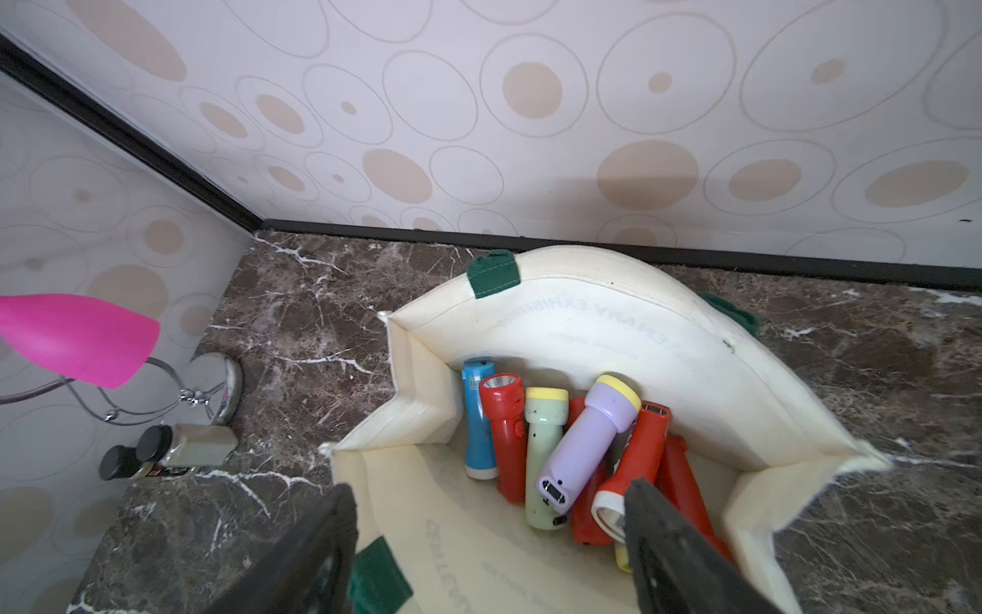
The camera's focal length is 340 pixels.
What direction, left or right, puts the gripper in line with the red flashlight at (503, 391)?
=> Right.
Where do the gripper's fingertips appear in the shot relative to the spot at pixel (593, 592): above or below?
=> Above.
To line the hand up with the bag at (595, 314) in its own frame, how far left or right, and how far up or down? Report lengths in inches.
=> Right 3.3 in, then down 1.7 in.
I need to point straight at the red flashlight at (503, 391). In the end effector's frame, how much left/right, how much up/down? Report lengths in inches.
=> Right 0.4 in, then down 5.2 in.
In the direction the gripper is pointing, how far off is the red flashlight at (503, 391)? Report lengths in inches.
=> 8.0 in.
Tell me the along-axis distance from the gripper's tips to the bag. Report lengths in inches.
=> 7.2 in.
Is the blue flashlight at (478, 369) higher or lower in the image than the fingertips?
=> Higher.
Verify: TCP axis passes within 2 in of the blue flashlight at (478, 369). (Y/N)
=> N.
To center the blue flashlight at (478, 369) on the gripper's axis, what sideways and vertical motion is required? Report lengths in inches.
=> Left 0.5 in, then down 5.4 in.
